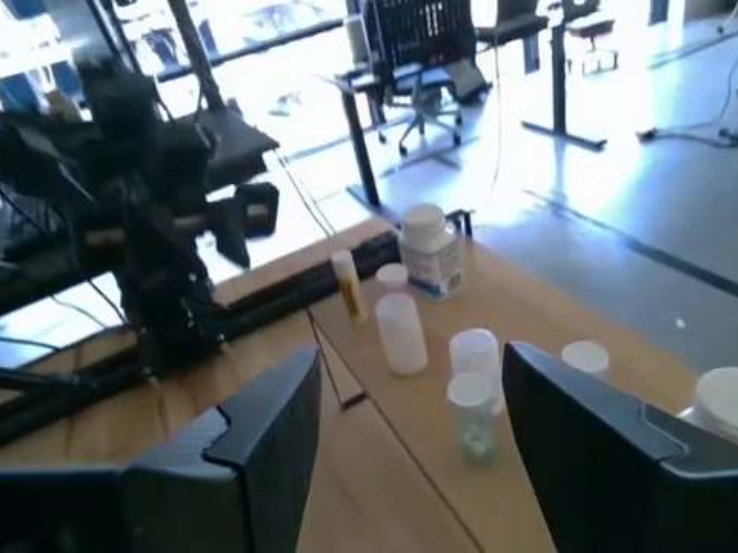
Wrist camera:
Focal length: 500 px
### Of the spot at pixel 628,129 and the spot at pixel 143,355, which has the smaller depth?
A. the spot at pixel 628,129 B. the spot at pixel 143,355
B.

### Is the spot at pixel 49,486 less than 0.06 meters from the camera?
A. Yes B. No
A.

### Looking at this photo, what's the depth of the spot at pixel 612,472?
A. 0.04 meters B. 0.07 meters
B.

